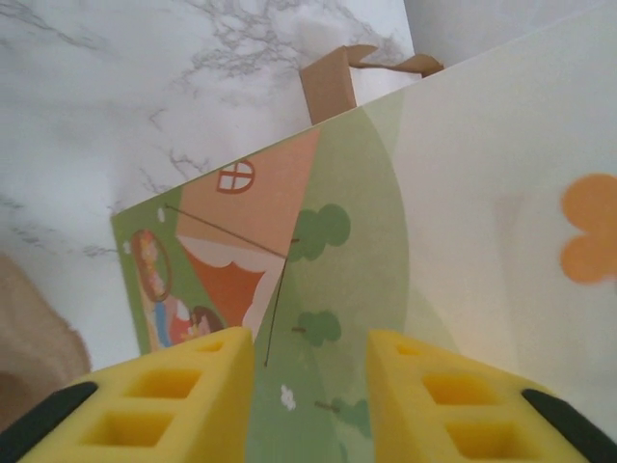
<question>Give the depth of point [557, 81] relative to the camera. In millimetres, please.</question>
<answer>Somewhere near 93 millimetres.</answer>
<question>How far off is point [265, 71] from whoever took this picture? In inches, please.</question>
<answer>Point [265, 71] sits about 13.1 inches away.</answer>
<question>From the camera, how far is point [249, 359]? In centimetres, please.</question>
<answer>I'd say 9.5 centimetres.</answer>
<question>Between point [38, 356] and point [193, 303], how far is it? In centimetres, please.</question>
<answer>About 6.6 centimetres apart.</answer>
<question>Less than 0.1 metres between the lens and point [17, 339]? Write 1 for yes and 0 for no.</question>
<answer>0</answer>
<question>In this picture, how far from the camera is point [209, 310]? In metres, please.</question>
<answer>The depth is 0.181 metres.</answer>
